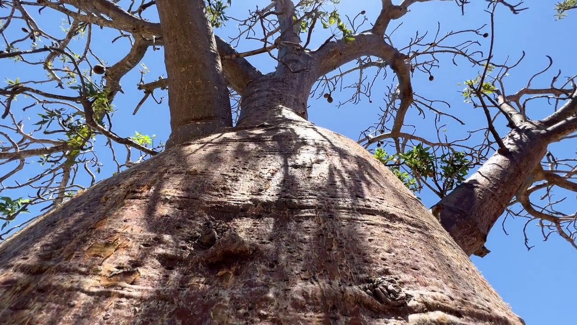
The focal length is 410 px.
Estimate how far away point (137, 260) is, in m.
1.323
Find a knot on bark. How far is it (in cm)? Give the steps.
Position in the image: (386, 291)
Opposite edges: (364, 284), (409, 300)
Apparent size = √((409 − 364)² + (300 − 284)²) = 48 px
Physical size ≈ 15.0 cm
Depth = focal length × physical size / apparent size = 410 × 15.0 / 48 = 128.1 cm
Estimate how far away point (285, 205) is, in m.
1.589
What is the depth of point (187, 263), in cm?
135.3
